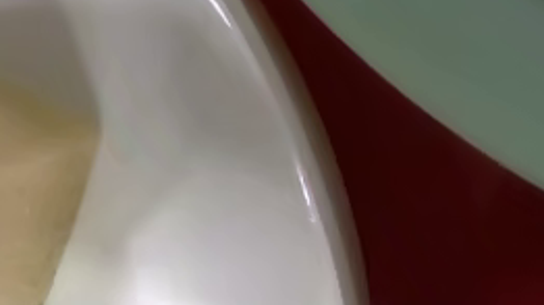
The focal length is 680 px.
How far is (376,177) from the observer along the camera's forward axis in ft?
0.295

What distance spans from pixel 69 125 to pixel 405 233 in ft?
0.182

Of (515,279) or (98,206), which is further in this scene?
(98,206)

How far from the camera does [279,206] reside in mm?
96

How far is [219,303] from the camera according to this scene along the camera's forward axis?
107mm

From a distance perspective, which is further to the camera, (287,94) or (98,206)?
(98,206)

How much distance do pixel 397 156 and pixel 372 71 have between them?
0.038ft

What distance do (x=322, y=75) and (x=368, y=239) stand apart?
23mm

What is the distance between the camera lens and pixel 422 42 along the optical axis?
0.247ft

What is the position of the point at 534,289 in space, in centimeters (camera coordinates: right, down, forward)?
(3.3, 1.7, 8.1)

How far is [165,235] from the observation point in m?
0.109

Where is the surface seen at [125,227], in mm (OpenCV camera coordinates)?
(-23, 12, 113)

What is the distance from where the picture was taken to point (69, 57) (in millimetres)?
111

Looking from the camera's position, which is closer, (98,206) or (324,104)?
(324,104)

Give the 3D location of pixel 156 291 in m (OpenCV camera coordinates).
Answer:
(-0.018, 0.022, 0.113)

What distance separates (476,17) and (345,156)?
0.027 m

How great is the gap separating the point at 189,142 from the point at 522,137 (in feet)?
0.160

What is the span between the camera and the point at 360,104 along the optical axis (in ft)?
0.290

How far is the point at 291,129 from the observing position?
92mm

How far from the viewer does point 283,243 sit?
98 mm

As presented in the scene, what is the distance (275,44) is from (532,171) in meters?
0.037
